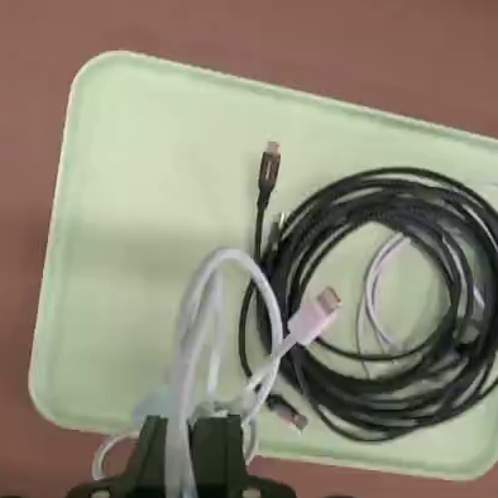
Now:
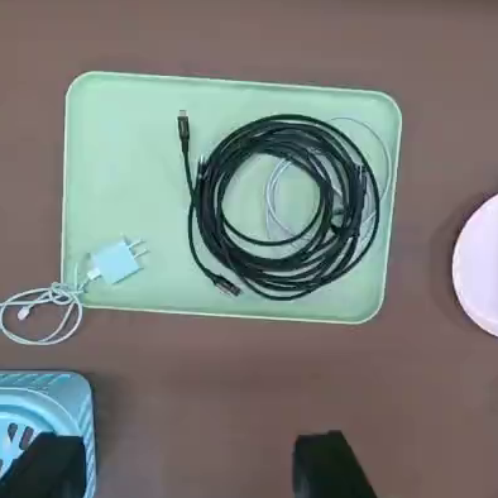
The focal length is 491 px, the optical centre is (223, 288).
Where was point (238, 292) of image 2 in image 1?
[303, 425]
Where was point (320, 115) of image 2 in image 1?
[464, 176]
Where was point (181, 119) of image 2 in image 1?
[268, 157]
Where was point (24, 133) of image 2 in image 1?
out of view
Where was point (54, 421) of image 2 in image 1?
out of view
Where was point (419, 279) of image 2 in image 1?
out of view
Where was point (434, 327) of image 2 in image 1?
out of view
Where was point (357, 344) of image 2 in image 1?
out of view
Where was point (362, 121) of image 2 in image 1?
out of view
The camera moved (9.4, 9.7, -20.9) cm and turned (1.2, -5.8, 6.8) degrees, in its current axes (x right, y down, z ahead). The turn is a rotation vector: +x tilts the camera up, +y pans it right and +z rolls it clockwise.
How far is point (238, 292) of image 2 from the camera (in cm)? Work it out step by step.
Same point in image 1: (303, 425)
Lens distortion: small
With the camera's turn undone = (303, 425) rotated by (-1.2, 5.8, -6.8) degrees = (373, 426)
Disparity in x = 373 - 238 = 135 px
Pixels from centre = 373 - 223 = 150 px
Depth = (focal length · move right - pixels from centre · move ahead) / disparity = (491 · 9.4 - 150 · (-20.9)) / 135 = (4615.4 - (-3135)) / 135 = 7750.4 / 135 = 57.4 cm
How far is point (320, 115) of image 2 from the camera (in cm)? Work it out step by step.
Same point in image 1: (464, 176)
Lens distortion: small
With the camera's turn undone = (464, 176) rotated by (-1.2, 5.8, -6.8) degrees = (512, 149)
Disparity in x = 512 - 320 = 192 px
Pixels from centre = 512 - 223 = 289 px
Depth = (focal length · move right - pixels from centre · move ahead) / disparity = (491 · 9.4 - 289 · (-20.9)) / 192 = (4615.4 - (-6040.1)) / 192 = 10655.5 / 192 = 55.5 cm
